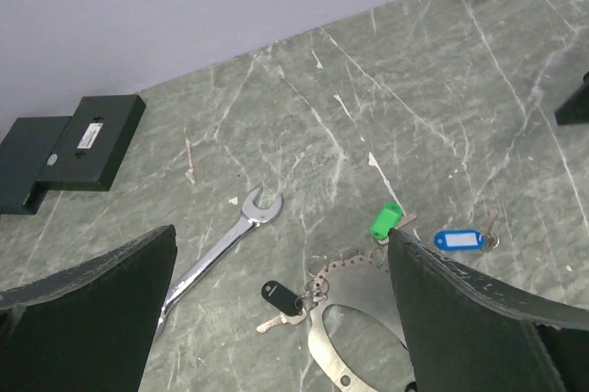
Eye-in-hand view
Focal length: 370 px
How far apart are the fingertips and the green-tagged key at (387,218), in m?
0.28 m
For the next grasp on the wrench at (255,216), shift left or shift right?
Left
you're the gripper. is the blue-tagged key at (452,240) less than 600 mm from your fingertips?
Yes
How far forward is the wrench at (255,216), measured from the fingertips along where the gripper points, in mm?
168 mm
